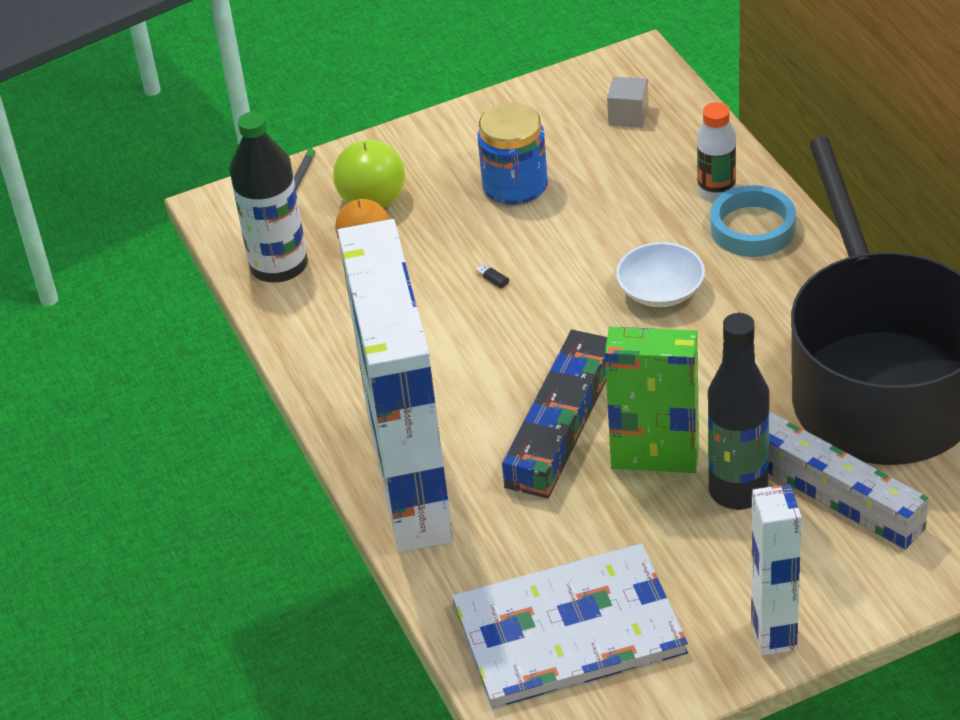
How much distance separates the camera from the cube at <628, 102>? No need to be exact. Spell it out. Nine feet
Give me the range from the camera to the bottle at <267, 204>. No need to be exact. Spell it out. Eight feet
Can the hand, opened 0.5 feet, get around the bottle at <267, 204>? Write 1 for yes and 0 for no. 1
